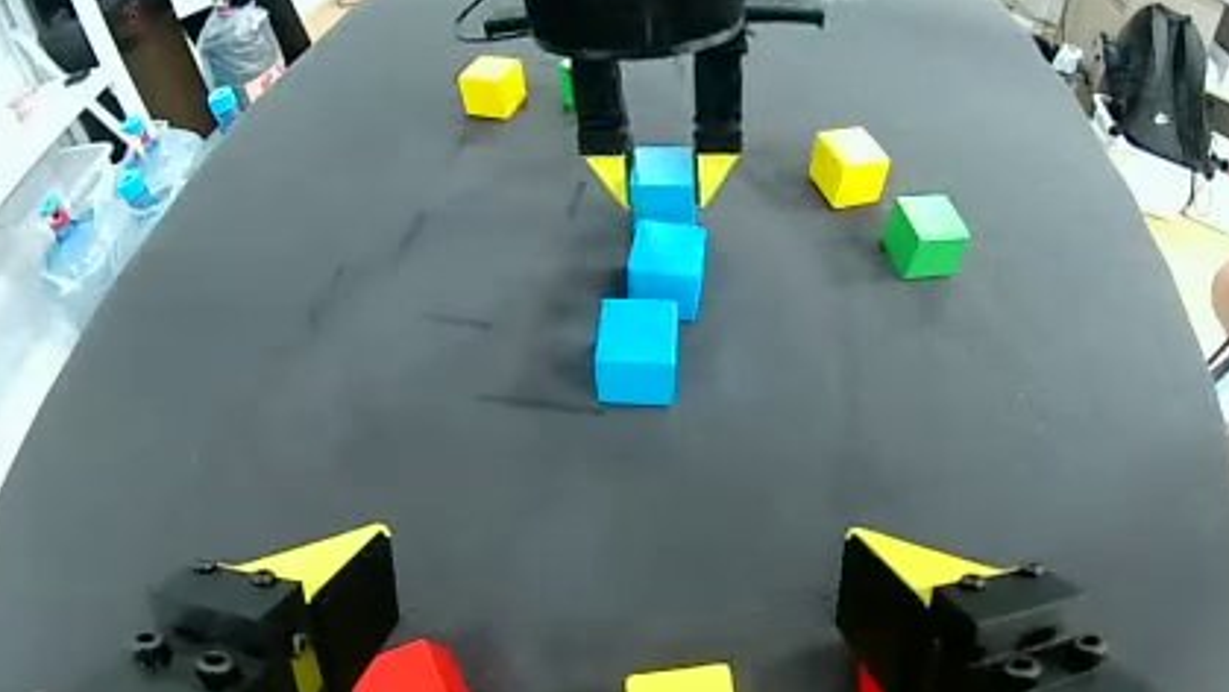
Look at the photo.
For my lab report, what is the width of the blue cube @ (635, 356)? Report lengths in centimetres. Roughly is fine.
Answer:
3 cm
Please determine how far apart the blue cube @ (635, 356) and the small yellow cube @ (491, 80) are. Report lengths in centimetres. Roughly is fine.
Answer:
22 cm
In this picture, how far from the camera is the blue cube @ (635, 356)? Report lengths in centimetres. Roughly is fine.
Answer:
23 cm
Checking: how far is the small yellow cube @ (491, 80) from my camera right now? Report lengths in centimetres. Roughly is fine.
Answer:
36 cm
